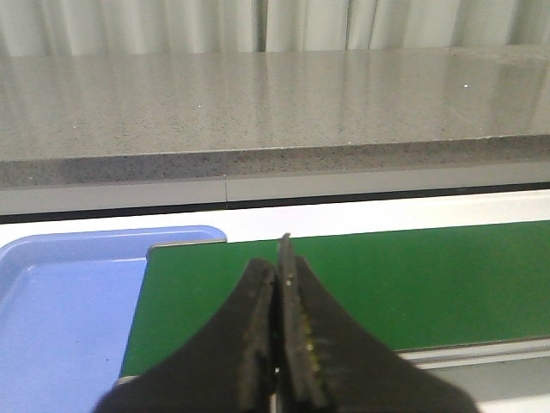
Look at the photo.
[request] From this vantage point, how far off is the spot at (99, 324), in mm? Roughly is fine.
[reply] 423 mm.
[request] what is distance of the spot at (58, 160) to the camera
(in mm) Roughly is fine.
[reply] 538 mm.
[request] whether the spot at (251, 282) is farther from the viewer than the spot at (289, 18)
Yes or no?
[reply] No.
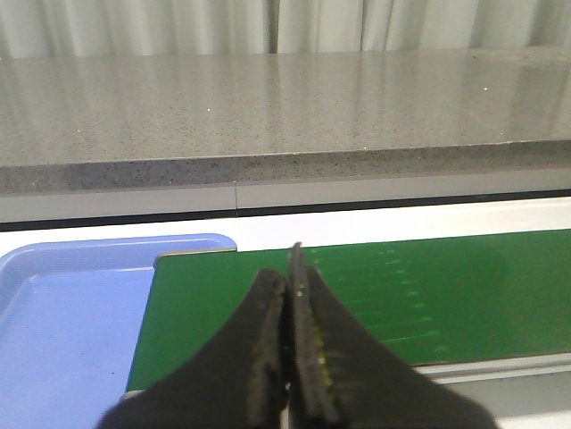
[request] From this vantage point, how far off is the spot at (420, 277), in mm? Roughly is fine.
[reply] 392 mm.
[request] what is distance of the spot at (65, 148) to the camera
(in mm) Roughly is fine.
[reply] 573 mm.
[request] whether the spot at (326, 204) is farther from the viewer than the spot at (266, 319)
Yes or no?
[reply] Yes.
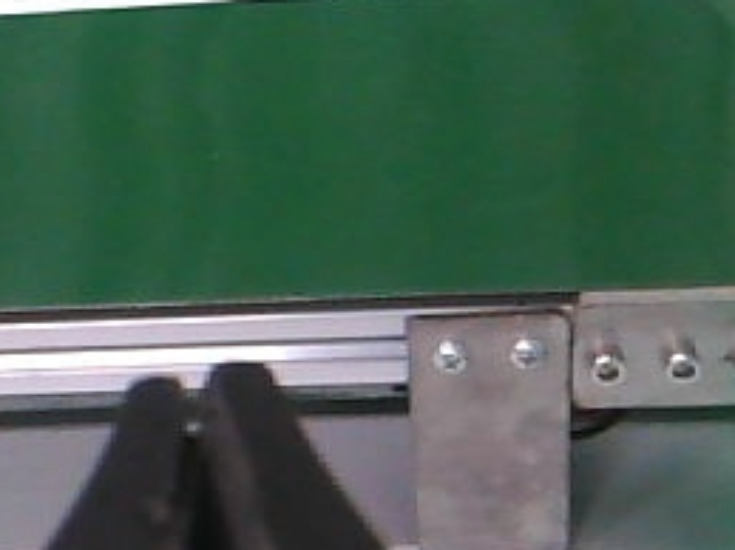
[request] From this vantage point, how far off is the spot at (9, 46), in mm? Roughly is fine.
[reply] 403 mm.
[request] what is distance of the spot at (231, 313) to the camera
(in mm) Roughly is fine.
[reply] 304 mm.
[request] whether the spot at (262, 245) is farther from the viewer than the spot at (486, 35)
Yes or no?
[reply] No.
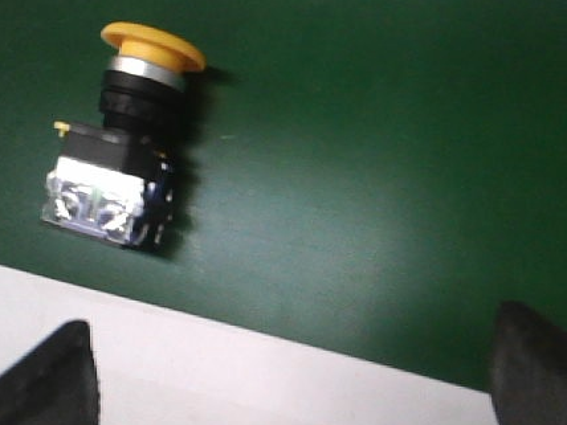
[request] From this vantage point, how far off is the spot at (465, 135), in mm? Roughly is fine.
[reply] 234 mm.
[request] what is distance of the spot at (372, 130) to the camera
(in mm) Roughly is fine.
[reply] 240 mm.
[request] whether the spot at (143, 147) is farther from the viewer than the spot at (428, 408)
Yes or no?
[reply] No.
